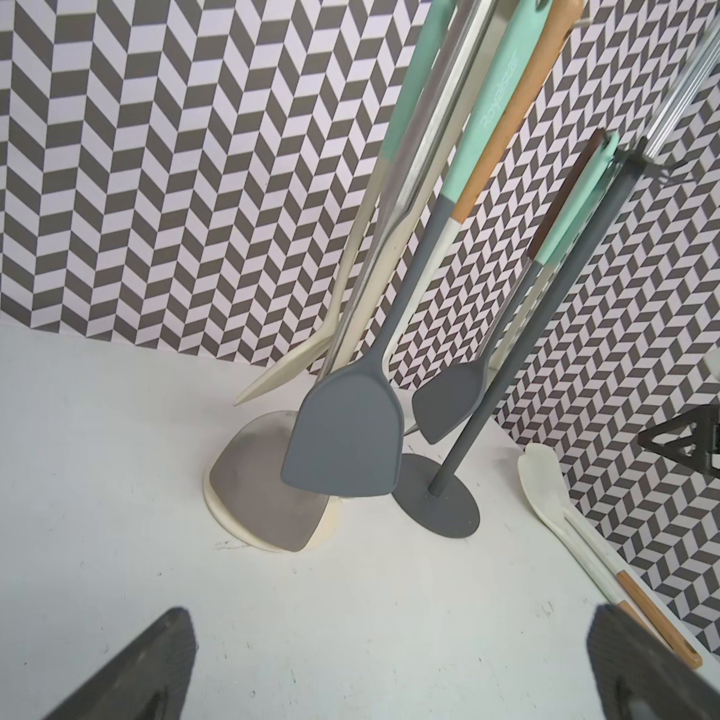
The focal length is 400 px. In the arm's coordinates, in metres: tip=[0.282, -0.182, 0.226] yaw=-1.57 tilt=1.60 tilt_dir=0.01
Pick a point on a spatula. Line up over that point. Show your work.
Spatula: pixel (423, 56)
Where the gripper would land: below the picture
Offset right in the picture ~ -0.036 m
Offset up in the picture ~ 0.227 m
Picture right, in the arm's axes = (cos(yaw), sin(yaw)) = (cos(-1.57), sin(-1.57)) = (0.001, -1.000)
Picture up, in the arm's axes = (-sin(yaw), cos(yaw)) = (1.000, 0.001)
Move = offset right * picture right + offset up * picture up = -0.036 * (0.001, -1.000) + 0.227 * (1.000, 0.001) = (0.227, 0.036) m
Target = tip + move = (0.282, -0.182) + (0.227, 0.036) = (0.509, -0.146) m
Distance to move = sqrt(0.227**2 + 0.036**2) = 0.230 m
Lined up to begin with (within 0.02 m)? 0.230 >= 0.02, so no
